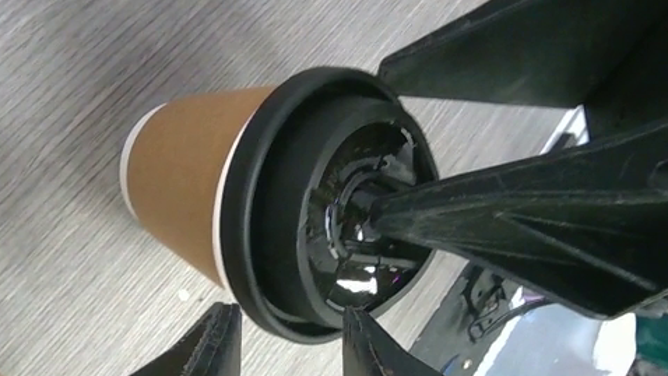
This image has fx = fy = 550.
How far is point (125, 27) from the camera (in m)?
0.211
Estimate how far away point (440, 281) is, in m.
0.419
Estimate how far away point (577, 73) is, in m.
0.185
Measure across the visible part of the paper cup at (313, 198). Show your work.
Physical span ≈ 10.1 cm
Opposite edges: (193, 96), (411, 281)
Span in pixels = √((411 - 193)² + (281 - 96)²) = 286 px
